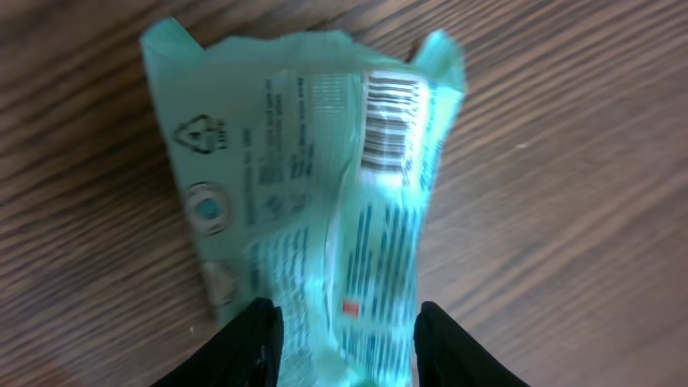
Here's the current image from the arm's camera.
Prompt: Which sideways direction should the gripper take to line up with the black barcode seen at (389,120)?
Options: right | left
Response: right

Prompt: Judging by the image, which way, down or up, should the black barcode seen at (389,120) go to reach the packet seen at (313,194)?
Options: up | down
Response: down

